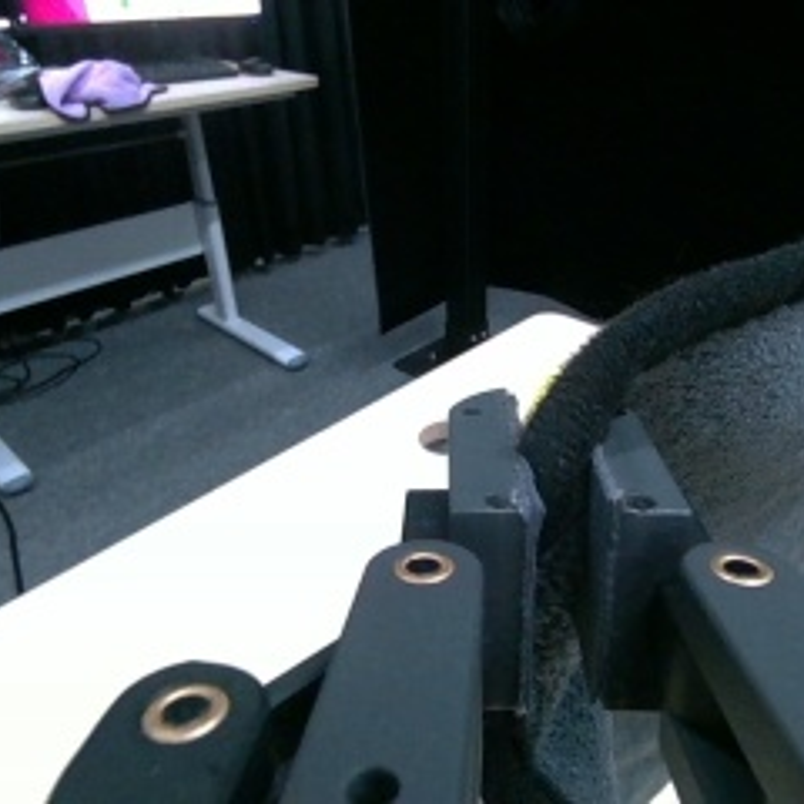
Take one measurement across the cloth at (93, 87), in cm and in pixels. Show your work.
Real size ~ 20.1 cm
Opposite edges: (45, 98), (140, 78)
Apparent size = sqrt((140 - 45)**2 + (98 - 78)**2) = 97 px
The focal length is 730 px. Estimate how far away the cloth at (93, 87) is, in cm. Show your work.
Depth = focal length * real size / apparent size = 730 * 20.1 / 97 = 151.3 cm
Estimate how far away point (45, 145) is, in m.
2.09
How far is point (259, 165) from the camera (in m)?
2.84
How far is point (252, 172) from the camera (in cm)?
282.5
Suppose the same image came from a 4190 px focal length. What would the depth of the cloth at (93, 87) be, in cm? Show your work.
Depth = focal length * real size / apparent size = 4190 * 20.1 / 97 = 868.2 cm
